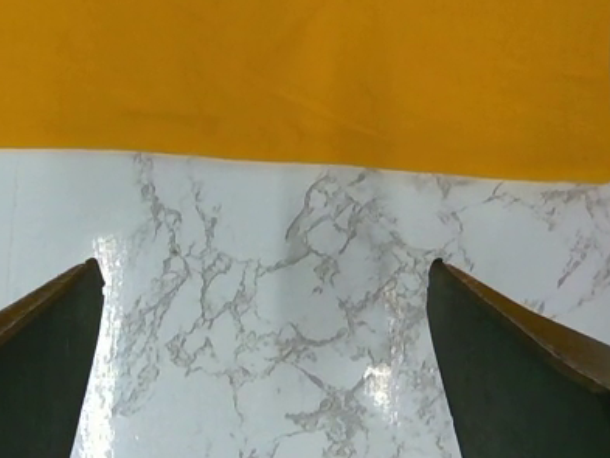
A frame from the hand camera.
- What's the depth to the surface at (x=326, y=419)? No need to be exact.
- About 10 in.
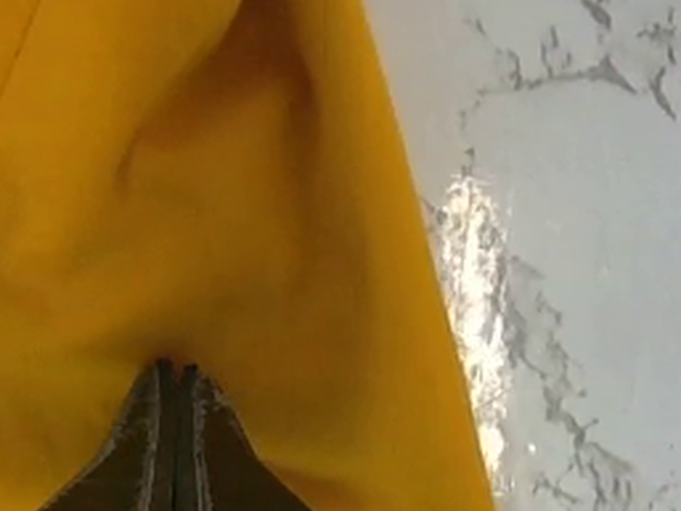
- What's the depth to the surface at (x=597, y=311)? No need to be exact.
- About 6 in.
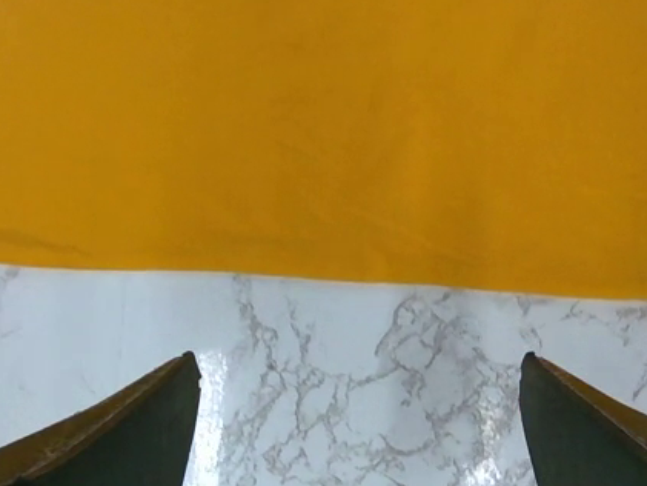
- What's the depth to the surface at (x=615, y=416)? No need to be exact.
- About 4 in.
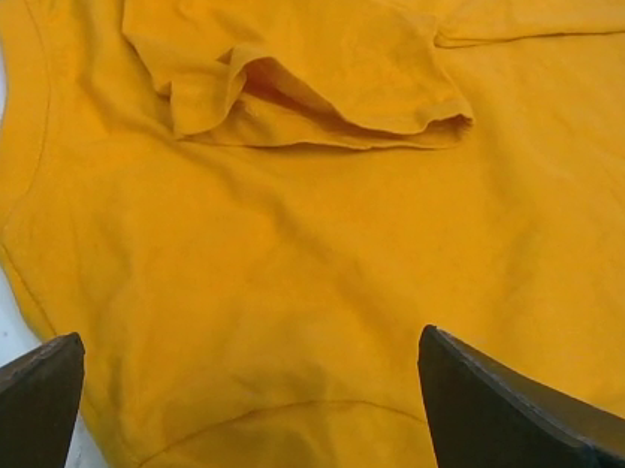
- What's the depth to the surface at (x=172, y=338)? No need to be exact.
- About 8 in.
